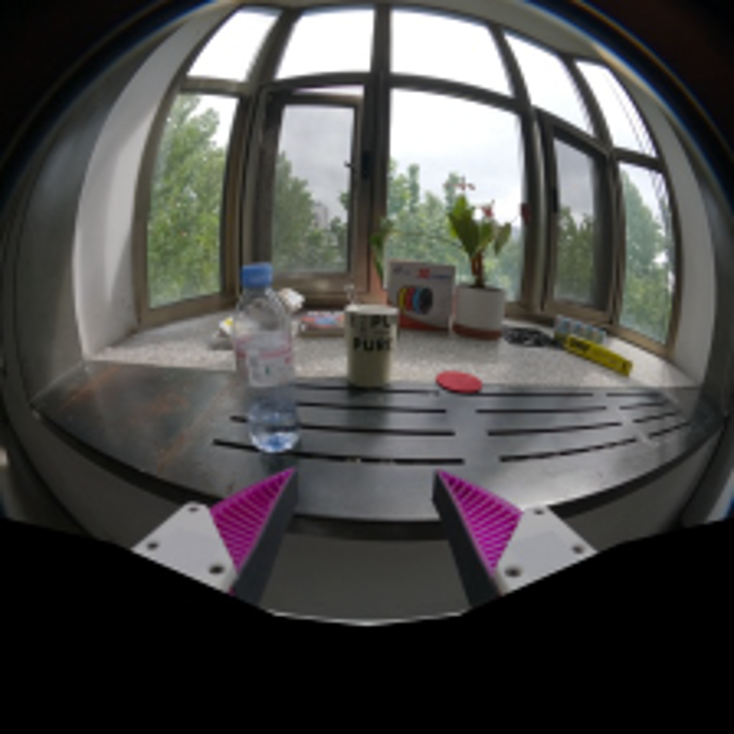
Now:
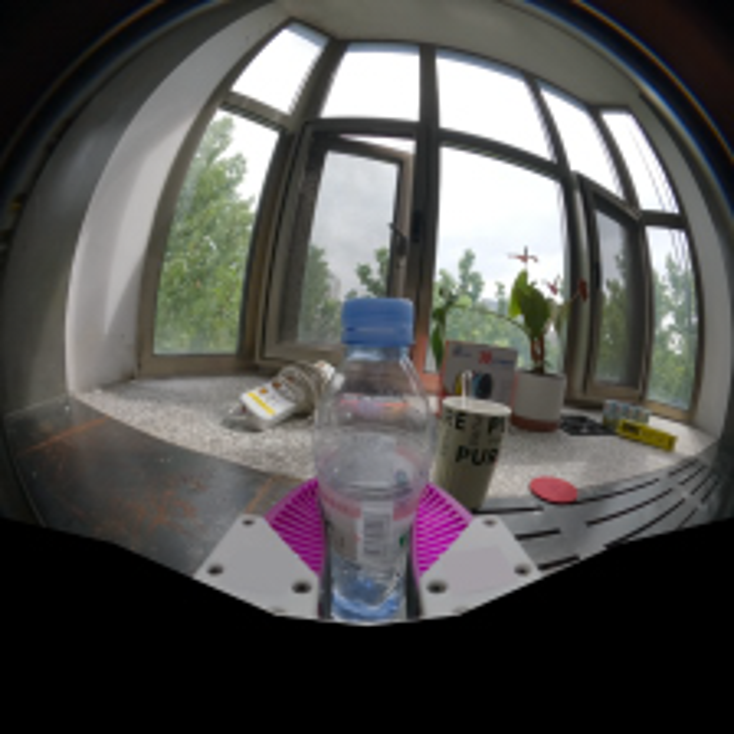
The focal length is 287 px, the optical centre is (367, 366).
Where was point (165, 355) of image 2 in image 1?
[160, 306]
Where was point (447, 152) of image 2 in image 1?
[398, 94]
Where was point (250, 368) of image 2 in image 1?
[233, 303]
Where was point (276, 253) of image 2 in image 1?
[245, 203]
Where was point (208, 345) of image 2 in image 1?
[198, 289]
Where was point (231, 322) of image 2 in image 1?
[216, 265]
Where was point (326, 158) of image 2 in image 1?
[283, 113]
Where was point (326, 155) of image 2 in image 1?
[283, 110]
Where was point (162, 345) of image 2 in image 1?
[156, 299]
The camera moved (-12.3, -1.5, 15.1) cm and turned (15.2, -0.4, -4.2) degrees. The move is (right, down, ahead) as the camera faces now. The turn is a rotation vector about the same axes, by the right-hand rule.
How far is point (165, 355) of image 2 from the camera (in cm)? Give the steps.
Same point in image 1: (160, 306)
Lens distortion: too large to triangulate
Depth by eye ≈ 77.9 cm
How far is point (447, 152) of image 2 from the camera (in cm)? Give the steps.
Same point in image 1: (398, 94)
Lens distortion: too large to triangulate
Depth by eye ≈ 97.7 cm
